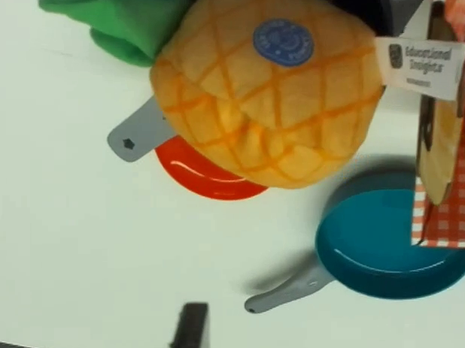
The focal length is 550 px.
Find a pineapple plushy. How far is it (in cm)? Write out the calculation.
Location: (265, 74)
Endpoints: (174, 35), (366, 131)
Apparent size = √((366 - 174)² + (131 - 35)²) = 215 px
True size ≈ 8.9 cm
Depth = focal length × true size / apparent size = 550 × 8.9 / 215 = 22.8 cm
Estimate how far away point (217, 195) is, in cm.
42.6
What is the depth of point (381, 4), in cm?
22.7
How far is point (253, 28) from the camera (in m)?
0.214
